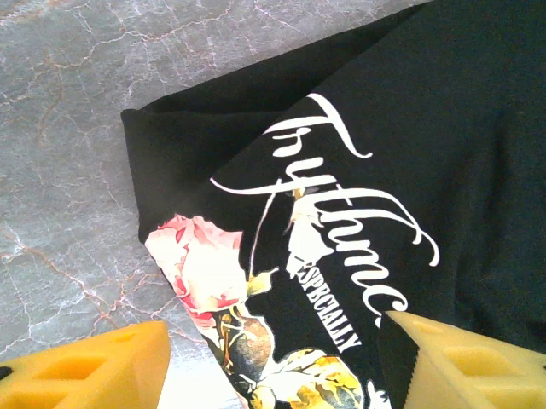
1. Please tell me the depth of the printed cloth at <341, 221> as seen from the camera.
17.4 cm
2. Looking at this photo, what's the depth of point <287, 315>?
16.1 cm
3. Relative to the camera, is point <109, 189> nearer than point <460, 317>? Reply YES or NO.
YES
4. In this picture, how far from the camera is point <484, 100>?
20.7 cm
